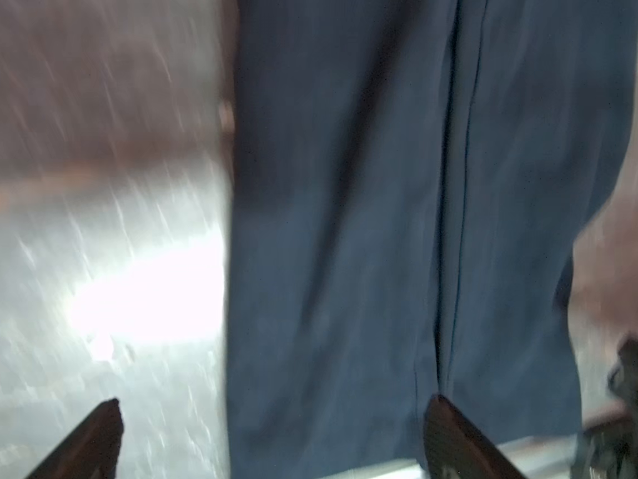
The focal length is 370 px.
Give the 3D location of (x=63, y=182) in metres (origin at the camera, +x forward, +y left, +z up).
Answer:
(0.142, 0.107, 0.022)

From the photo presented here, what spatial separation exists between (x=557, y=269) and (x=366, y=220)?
14.5cm

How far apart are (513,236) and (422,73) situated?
107 millimetres

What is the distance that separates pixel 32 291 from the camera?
0.15m

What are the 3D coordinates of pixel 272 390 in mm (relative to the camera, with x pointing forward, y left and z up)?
(204, 26, -74)

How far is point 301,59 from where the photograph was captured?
161 millimetres

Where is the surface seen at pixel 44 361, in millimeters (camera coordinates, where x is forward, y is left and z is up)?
(160, 125, -52)

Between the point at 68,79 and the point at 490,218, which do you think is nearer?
the point at 68,79

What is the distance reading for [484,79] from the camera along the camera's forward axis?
18.9 cm

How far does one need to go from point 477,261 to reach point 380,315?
0.199 feet

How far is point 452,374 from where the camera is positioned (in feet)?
0.77

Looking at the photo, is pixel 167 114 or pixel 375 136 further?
pixel 375 136

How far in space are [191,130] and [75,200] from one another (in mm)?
56

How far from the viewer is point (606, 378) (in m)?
0.35

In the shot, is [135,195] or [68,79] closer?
[68,79]

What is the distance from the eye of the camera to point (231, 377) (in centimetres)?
19.7

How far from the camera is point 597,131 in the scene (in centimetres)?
23.4

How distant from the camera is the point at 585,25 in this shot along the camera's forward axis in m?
0.22

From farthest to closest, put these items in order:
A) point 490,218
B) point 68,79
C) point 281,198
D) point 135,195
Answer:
point 490,218
point 281,198
point 135,195
point 68,79

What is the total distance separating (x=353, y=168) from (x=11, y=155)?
0.478 ft

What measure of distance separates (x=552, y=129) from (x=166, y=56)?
0.20 m

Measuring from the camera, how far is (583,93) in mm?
225

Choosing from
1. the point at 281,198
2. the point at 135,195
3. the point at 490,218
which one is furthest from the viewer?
the point at 490,218
